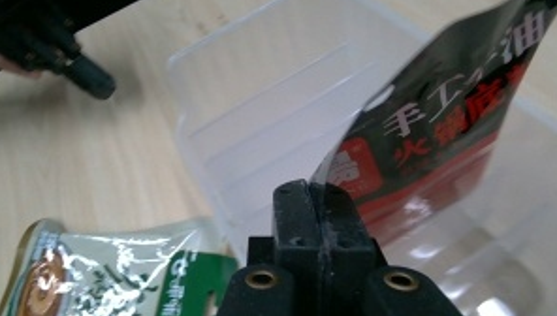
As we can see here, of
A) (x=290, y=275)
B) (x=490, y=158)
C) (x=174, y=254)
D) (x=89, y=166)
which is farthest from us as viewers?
(x=89, y=166)

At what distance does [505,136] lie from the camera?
0.642 feet

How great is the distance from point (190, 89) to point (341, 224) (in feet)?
0.719

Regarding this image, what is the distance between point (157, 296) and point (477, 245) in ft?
0.656

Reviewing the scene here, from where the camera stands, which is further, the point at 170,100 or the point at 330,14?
the point at 170,100

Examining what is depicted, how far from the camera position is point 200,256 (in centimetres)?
26.6

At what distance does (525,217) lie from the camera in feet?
0.685

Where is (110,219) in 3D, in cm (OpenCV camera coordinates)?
(-13.2, 4.8, 31.5)

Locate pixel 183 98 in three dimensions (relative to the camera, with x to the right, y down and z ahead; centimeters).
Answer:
(-6.6, -4.1, 28.4)

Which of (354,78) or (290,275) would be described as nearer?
(290,275)

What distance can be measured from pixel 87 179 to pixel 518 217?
318mm

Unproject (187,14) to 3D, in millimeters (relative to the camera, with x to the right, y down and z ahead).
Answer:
(-103, -161, 466)

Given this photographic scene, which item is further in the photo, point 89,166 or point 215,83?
point 89,166

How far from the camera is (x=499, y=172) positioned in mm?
210

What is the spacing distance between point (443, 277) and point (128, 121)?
29.4 cm

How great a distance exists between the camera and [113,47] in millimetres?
462

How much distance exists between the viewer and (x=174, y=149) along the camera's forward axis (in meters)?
0.343

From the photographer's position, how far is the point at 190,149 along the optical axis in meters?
0.273

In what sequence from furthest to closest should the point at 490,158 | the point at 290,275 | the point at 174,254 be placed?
the point at 174,254 → the point at 490,158 → the point at 290,275

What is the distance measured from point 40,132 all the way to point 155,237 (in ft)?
0.696

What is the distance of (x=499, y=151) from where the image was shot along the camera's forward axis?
204 mm

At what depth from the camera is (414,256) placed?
0.803 feet
